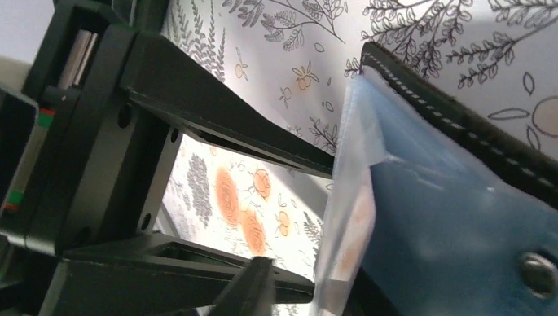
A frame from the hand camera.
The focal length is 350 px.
The estimated depth of pixel (x=141, y=63) from the camera is 0.105 m.
The camera is separated from pixel (x=305, y=12) by 0.142 m.
Looking through the camera, pixel (x=268, y=94) is about 0.176 m away.
